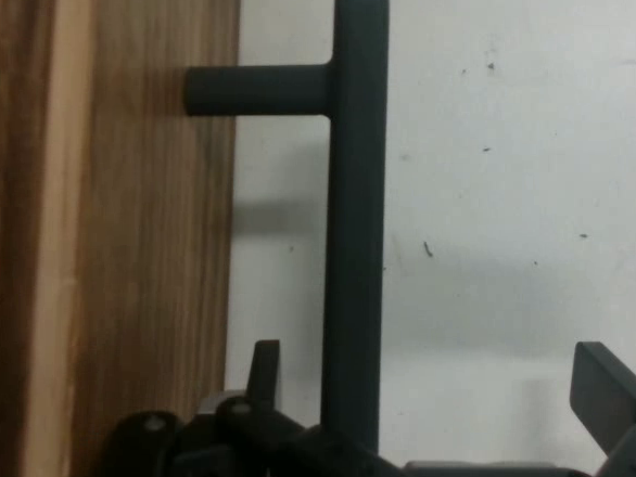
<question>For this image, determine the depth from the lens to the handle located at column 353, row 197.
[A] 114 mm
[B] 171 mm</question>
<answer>B</answer>
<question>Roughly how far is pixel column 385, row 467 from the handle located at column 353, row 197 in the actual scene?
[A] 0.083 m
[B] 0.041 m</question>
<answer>A</answer>
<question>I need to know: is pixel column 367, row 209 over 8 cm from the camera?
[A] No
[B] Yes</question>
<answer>B</answer>
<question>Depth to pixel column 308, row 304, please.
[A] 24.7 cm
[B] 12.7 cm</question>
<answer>A</answer>
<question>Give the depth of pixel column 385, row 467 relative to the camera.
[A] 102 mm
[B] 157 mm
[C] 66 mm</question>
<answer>A</answer>
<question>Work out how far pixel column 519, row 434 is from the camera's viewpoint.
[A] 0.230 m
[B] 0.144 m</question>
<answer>A</answer>
